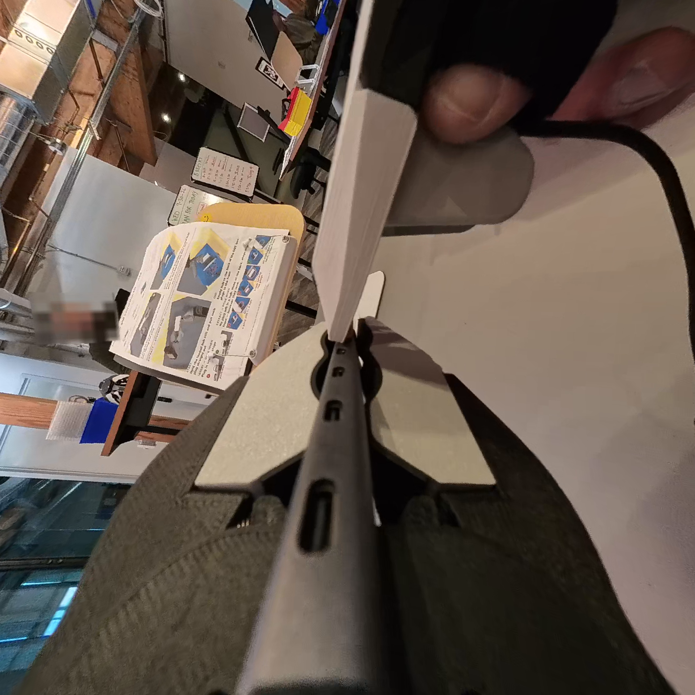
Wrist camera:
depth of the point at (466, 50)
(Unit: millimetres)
About 61 mm
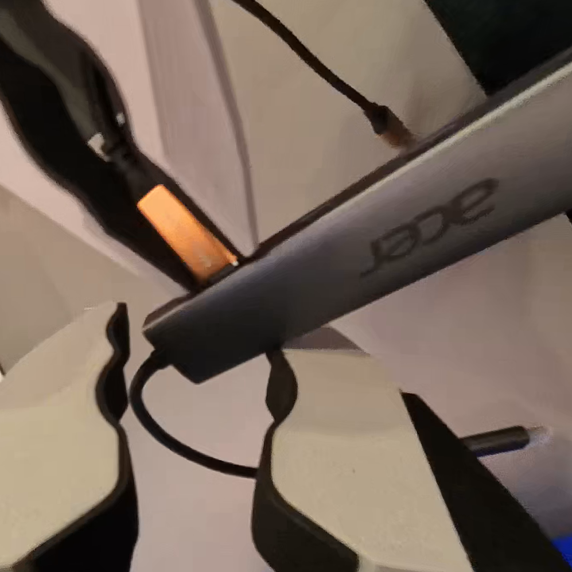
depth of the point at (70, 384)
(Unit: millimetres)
About 84 mm
